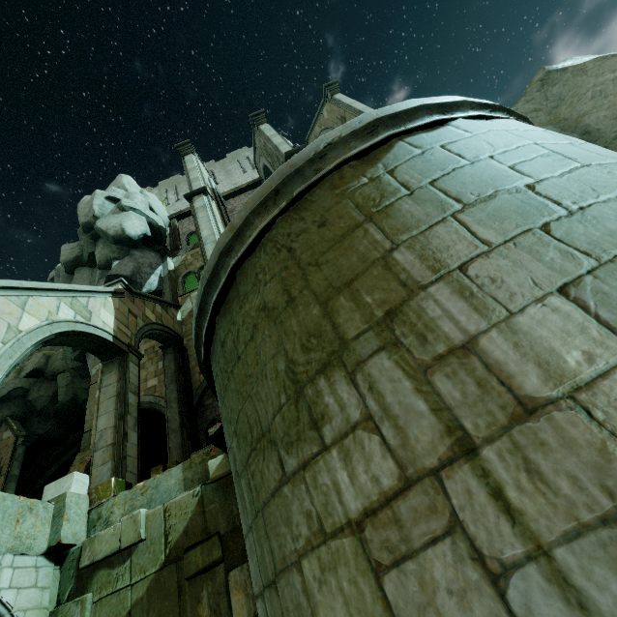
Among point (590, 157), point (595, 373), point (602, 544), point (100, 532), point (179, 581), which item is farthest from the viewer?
point (100, 532)

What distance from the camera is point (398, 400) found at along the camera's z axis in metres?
1.56

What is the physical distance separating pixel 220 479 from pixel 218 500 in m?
0.32

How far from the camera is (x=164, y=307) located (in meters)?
14.5

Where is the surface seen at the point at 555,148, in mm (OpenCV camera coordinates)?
(1835, -1189, 2299)

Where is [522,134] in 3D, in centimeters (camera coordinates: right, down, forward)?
(176, -142, 254)

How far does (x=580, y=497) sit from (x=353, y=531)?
3.09ft

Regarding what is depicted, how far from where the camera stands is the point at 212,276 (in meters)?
3.32

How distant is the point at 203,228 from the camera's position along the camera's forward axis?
33.7 feet

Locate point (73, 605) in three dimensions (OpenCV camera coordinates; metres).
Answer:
(-3.49, 4.42, 4.60)

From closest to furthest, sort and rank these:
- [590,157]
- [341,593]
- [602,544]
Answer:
1. [602,544]
2. [341,593]
3. [590,157]

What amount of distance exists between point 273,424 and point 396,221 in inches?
64.5

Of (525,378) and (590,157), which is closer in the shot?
(525,378)

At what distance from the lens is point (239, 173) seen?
1126 inches

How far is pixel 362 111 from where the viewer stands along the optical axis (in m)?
14.5

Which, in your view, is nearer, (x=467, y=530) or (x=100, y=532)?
(x=467, y=530)

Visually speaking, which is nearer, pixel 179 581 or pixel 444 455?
pixel 444 455

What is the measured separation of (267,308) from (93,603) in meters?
5.70

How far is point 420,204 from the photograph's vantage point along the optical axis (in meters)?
2.15

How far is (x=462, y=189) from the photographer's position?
208cm

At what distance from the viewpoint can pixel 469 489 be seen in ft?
4.11

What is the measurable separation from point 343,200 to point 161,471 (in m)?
6.45

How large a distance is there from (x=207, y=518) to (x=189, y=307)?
12.8 metres
